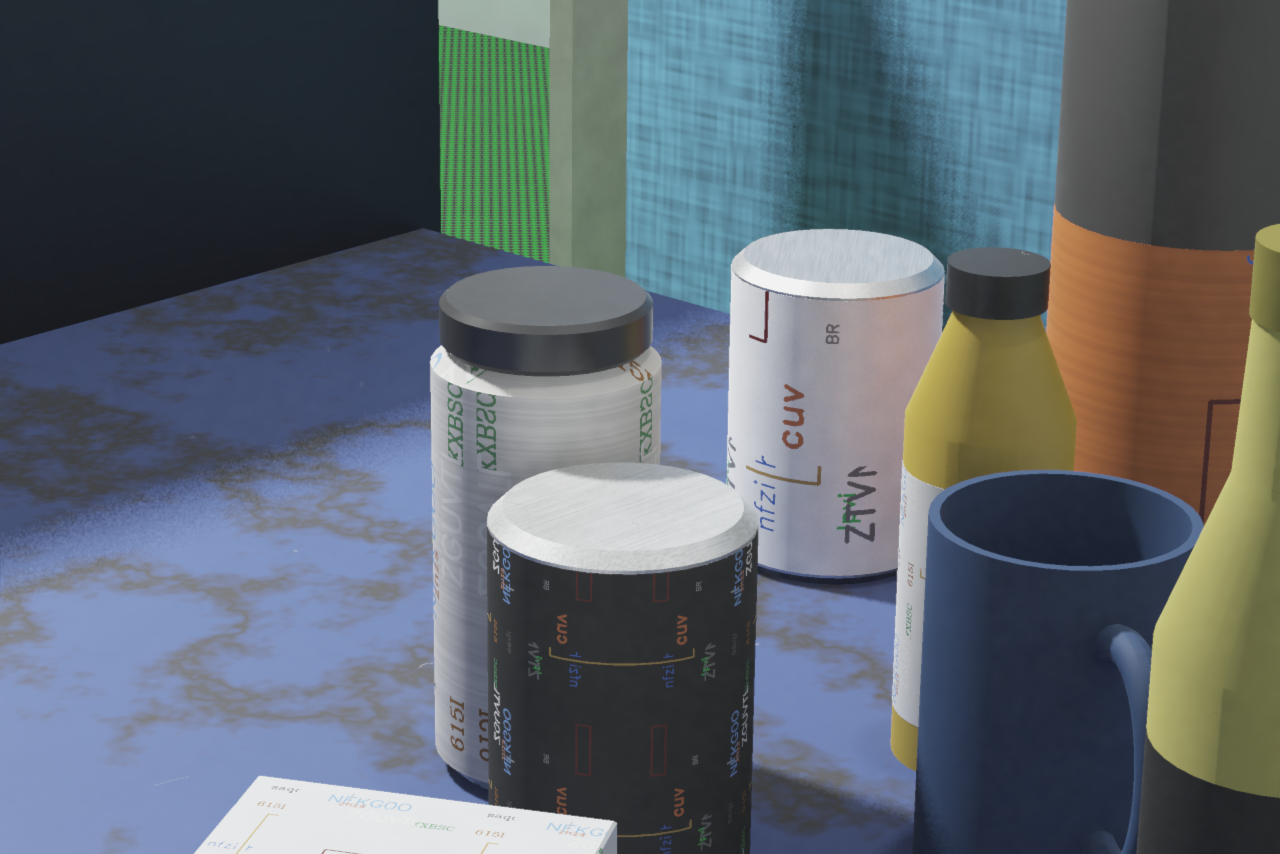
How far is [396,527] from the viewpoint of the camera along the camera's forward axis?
1095 millimetres

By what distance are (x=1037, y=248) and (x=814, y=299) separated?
43.8 cm

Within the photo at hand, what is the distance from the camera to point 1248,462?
0.64m

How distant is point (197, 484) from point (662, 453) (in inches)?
7.10

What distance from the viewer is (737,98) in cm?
153.2

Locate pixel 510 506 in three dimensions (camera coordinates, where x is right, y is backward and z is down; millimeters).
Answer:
(-35, -815, 22)

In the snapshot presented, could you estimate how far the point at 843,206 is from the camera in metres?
1.50

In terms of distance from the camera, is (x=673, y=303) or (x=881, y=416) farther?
(x=673, y=303)

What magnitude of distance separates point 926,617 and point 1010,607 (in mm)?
38

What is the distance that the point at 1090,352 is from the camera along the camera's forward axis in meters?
0.92

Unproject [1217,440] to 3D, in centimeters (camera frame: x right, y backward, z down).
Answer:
(17.6, -91.5, 0.4)

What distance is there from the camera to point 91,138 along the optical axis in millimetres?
1298

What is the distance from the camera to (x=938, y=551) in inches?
31.84

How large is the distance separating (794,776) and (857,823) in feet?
0.11

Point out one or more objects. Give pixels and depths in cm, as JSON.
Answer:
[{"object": "mug", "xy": [1041, 660], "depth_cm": 79.2}]

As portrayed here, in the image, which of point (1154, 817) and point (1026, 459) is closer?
point (1154, 817)

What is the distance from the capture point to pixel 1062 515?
853mm

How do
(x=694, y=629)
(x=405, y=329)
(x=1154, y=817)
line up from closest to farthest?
1. (x=1154, y=817)
2. (x=694, y=629)
3. (x=405, y=329)
